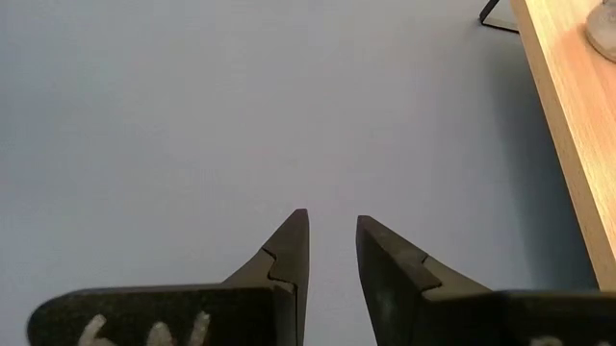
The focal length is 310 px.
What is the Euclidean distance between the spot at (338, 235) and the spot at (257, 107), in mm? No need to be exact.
100
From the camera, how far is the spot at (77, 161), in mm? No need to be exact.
171
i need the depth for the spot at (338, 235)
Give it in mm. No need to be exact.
178
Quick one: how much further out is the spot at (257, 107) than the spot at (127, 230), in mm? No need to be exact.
47
